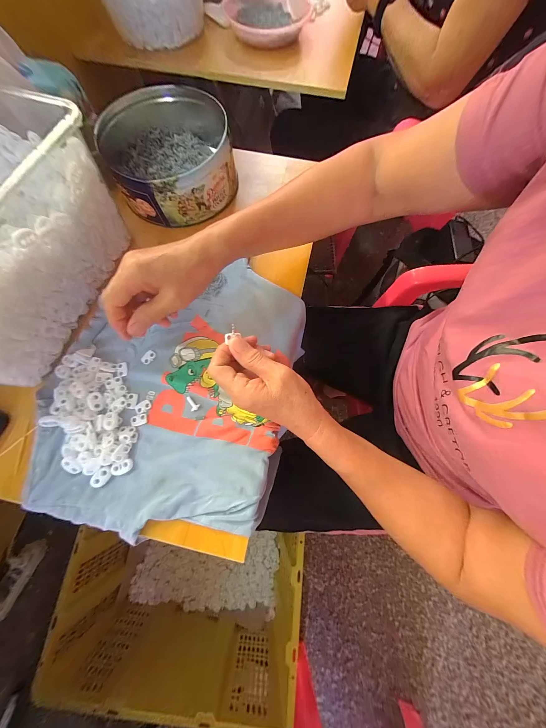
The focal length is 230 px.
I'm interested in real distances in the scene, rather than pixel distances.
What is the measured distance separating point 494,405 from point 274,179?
44.6 centimetres

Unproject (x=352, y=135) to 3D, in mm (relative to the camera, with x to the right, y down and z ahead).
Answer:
(259, -743, 761)

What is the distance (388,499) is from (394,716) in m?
0.84

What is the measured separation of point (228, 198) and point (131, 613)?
97.3cm

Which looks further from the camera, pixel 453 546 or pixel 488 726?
pixel 488 726

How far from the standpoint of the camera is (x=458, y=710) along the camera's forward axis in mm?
595

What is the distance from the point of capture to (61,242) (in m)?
0.26

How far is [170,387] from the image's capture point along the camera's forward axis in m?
0.29

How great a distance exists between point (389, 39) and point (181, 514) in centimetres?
85.9

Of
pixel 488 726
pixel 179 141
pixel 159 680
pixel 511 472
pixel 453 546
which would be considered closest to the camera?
pixel 511 472

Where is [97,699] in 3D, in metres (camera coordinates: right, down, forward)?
(-0.318, 0.607, 0.423)

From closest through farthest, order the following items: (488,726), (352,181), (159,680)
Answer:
1. (352,181)
2. (159,680)
3. (488,726)

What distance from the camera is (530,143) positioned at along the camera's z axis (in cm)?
16.8

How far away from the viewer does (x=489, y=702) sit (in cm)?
59.7

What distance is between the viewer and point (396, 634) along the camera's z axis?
638mm

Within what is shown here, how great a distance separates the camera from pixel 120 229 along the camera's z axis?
0.33 m

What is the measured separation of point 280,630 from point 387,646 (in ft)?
1.19

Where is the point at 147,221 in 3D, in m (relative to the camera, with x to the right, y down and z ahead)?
(-0.198, -0.225, 0.369)

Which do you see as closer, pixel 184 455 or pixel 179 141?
pixel 184 455

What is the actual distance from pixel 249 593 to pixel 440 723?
1.813 feet

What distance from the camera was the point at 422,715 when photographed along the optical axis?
0.59 m

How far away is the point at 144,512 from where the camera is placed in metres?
0.25

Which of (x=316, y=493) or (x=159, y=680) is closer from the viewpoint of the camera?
(x=316, y=493)
